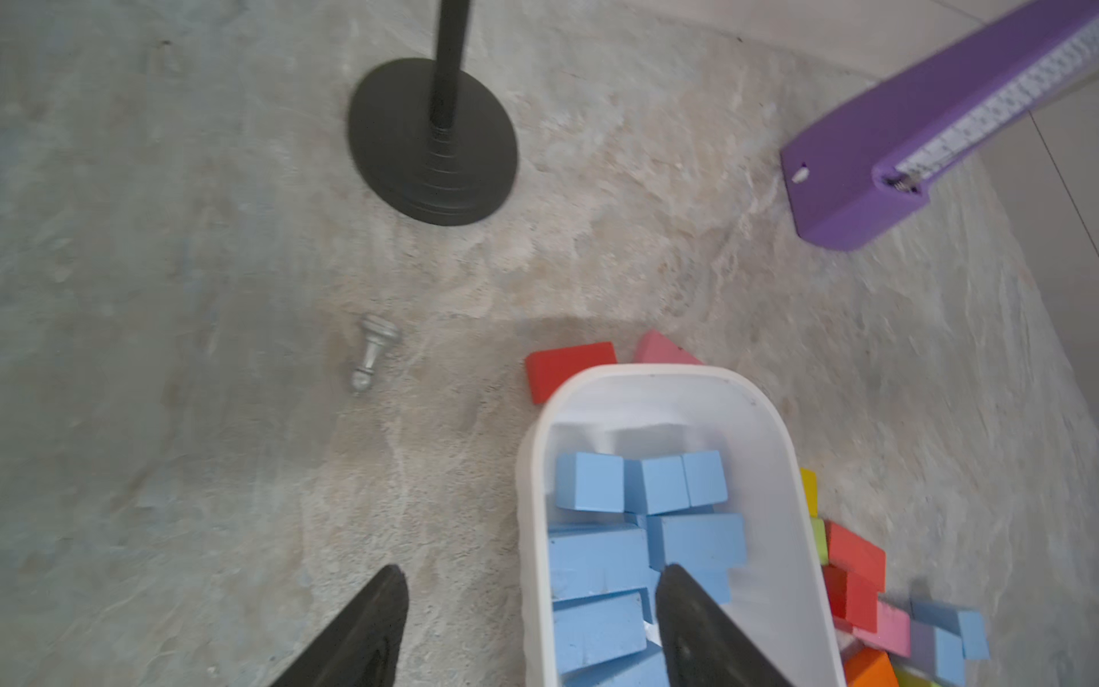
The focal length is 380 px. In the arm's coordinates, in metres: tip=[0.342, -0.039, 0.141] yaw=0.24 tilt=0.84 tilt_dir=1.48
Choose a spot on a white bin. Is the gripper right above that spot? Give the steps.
White bin: pixel (624, 409)
Spot straight below the gripper: (456, 534)
Offset right in the image ≈ 0.103 m
Offset up in the image ≈ 0.067 m
Image right, in the arm's axes = (cos(yaw), sin(yaw)) = (cos(0.24), sin(0.24)) = (0.971, 0.238)
Image up, in the arm's axes = (-sin(yaw), cos(yaw)) = (-0.238, 0.971)
Move = offset right × image right + offset up × image up = 0.103 × (0.971, 0.238) + 0.067 × (-0.238, 0.971) = (0.084, 0.090) m
New position = tip + move = (0.342, -0.039) + (0.084, 0.090) = (0.426, 0.051) m
Distance to move = √(0.084² + 0.090²) = 0.123 m
Lined up (within 0.02 m)? 0.123 ≥ 0.02, so no
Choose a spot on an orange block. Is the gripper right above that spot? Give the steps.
Orange block: pixel (853, 554)
Spot straight below the gripper: (456, 534)
Offset right in the image ≈ 0.289 m
Offset up in the image ≈ -0.021 m
Image right, in the arm's axes = (cos(yaw), sin(yaw)) = (cos(0.24), sin(0.24)) = (0.971, 0.238)
Image up, in the arm's axes = (-sin(yaw), cos(yaw)) = (-0.238, 0.971)
Move = offset right × image right + offset up × image up = 0.289 × (0.971, 0.238) + (-0.021) × (-0.238, 0.971) = (0.286, 0.048) m
New position = tip + move = (0.342, -0.039) + (0.286, 0.048) = (0.628, 0.009) m
Distance to move = √(0.286² + 0.048²) = 0.290 m
Lined up (within 0.02 m)? 0.290 ≥ 0.02, so no
